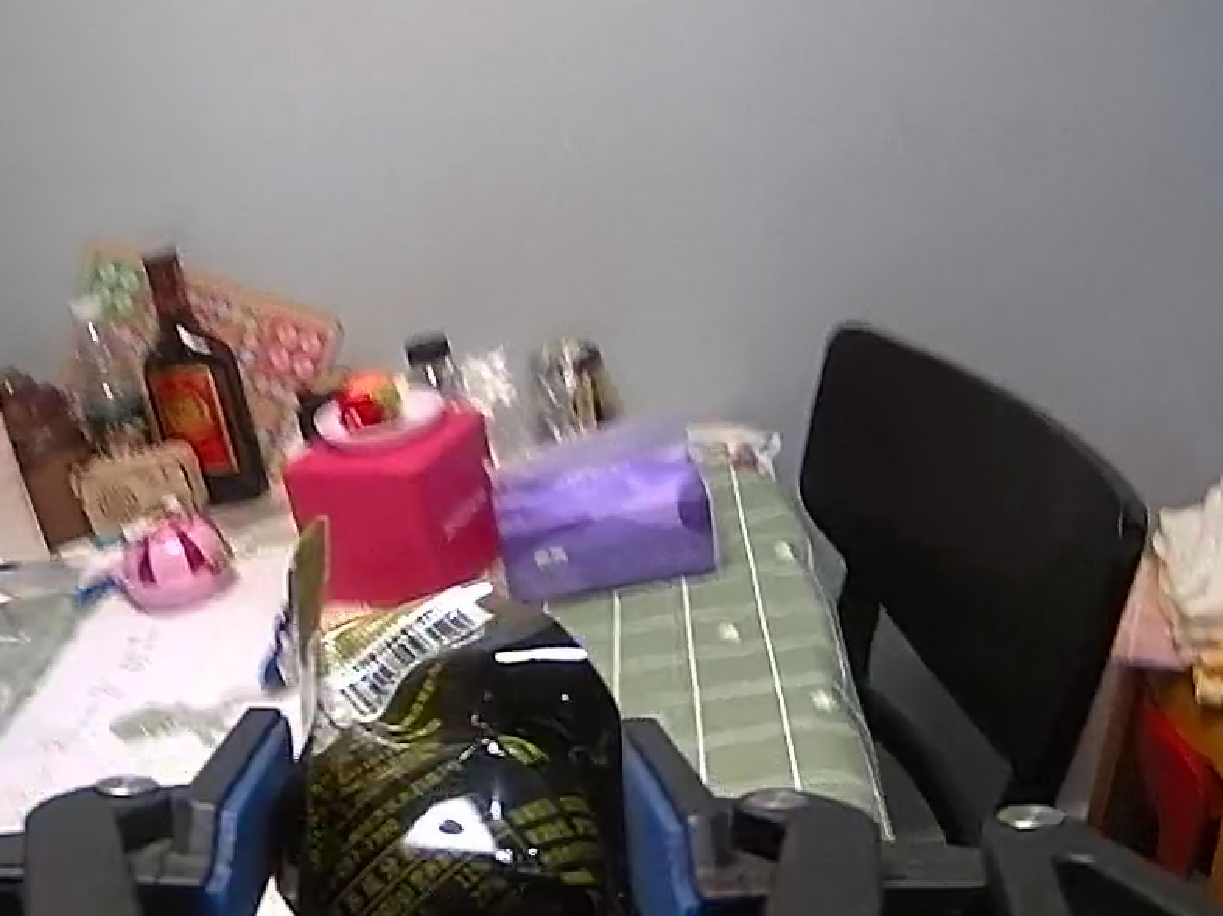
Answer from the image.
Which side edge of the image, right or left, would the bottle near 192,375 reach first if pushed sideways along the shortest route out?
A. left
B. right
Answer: A.
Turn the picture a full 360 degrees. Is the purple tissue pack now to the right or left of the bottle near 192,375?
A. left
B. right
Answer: B.
